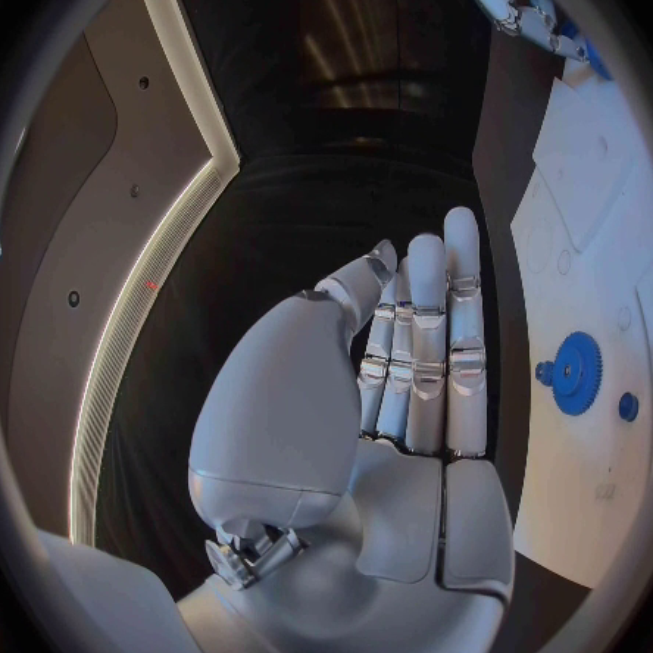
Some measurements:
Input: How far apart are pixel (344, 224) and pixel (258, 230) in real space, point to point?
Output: Close to 47.9 centimetres.
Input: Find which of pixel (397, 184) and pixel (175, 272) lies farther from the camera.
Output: Pixel (175, 272) lies farther out.
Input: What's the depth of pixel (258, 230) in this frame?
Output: I'd estimate 100.6 centimetres.
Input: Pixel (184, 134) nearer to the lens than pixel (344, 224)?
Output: No
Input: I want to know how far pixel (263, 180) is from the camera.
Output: Its depth is about 122.7 centimetres.
